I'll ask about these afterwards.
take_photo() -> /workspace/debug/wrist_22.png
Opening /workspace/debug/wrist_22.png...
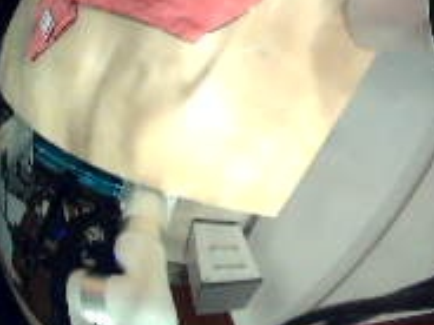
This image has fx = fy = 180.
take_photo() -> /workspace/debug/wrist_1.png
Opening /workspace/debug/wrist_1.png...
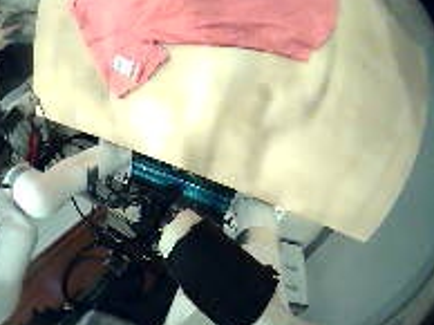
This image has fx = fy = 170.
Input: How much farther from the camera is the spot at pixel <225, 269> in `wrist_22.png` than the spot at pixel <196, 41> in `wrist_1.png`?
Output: 76.0 cm
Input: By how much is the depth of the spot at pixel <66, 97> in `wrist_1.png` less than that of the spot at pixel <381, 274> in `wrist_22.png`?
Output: 6.9 cm
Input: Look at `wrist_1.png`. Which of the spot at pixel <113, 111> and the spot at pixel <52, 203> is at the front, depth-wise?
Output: the spot at pixel <52, 203>
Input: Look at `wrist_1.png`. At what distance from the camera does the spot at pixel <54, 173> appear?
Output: 24.8 cm
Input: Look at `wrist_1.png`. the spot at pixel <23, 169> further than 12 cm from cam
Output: yep
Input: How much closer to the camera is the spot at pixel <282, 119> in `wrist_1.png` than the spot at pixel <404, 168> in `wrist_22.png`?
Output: 11.1 cm
